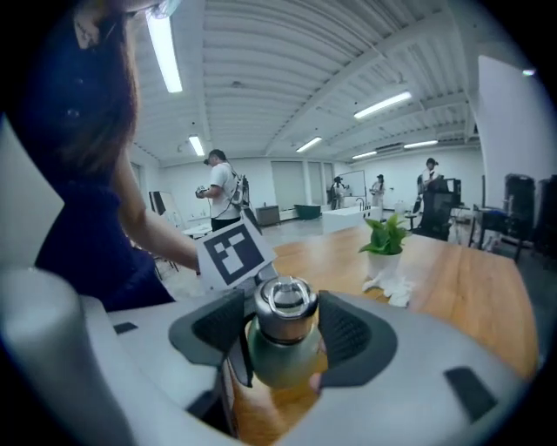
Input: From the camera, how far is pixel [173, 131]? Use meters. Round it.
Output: roughly 1.99 meters
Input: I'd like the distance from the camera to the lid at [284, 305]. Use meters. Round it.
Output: roughly 0.08 meters
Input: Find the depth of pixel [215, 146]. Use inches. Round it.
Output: roughly 127 inches
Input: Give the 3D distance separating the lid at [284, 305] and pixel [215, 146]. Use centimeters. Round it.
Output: roughly 431 centimeters
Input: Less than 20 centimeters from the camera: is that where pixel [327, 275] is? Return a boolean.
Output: false
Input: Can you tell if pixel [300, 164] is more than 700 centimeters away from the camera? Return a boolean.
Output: false
